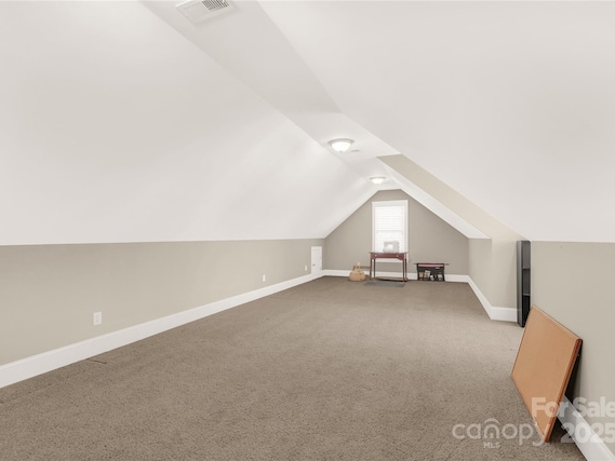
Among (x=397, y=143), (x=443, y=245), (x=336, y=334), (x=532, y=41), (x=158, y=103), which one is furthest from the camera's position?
(x=443, y=245)

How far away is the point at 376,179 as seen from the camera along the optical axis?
23.3 feet

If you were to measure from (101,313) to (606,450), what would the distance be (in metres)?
3.79

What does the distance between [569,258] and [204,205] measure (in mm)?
3439

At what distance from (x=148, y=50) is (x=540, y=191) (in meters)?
2.38

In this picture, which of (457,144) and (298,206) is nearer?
(457,144)

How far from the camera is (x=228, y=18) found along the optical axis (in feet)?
6.40

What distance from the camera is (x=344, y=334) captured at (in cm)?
385

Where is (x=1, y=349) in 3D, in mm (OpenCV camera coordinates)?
(-2330, 905, 2463)

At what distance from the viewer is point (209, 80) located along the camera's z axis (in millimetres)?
2541

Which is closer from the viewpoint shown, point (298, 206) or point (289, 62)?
point (289, 62)

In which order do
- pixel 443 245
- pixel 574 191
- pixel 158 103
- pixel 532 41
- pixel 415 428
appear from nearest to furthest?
1. pixel 532 41
2. pixel 574 191
3. pixel 415 428
4. pixel 158 103
5. pixel 443 245

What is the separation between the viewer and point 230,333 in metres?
3.84

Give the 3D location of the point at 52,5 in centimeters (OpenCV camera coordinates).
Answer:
(-122, -108, 156)

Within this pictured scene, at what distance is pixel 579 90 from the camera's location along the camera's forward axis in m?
0.98

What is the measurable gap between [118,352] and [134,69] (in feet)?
8.49

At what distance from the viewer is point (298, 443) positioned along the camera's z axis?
1.82m

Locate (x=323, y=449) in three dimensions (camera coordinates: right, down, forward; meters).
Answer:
(0.08, 1.16, 1.76)

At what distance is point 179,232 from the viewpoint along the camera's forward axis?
405 cm

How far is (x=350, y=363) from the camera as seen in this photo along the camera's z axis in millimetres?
2971

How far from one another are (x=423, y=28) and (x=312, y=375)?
2.45 metres

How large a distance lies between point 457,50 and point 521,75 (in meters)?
0.23

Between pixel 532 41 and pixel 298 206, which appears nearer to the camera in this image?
pixel 532 41
